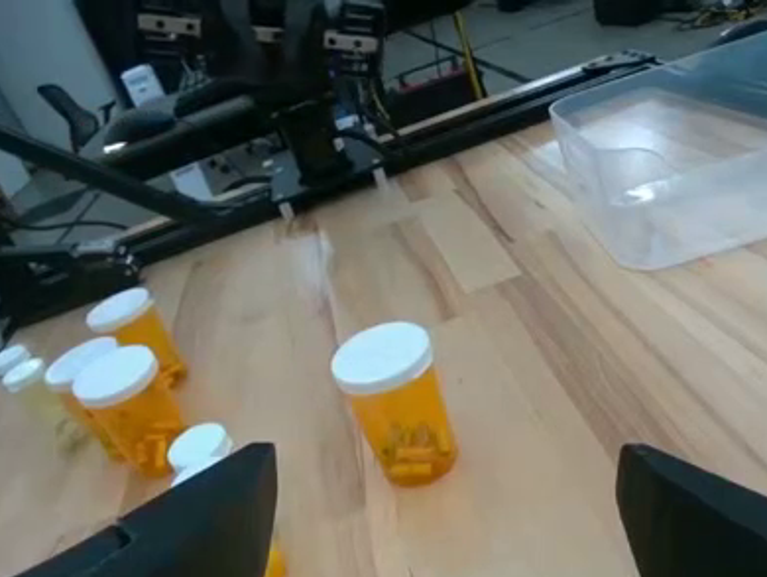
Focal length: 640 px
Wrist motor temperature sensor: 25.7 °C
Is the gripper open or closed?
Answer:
The gripper is open.
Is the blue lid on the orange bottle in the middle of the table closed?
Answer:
The lid on that bottle is white, not blue, and it is on the bottle.
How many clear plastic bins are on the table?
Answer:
There is one clear plastic bin on the table.
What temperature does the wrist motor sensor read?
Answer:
25.7 °C
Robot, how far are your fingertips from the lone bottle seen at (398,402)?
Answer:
Approx. 165 millimetres
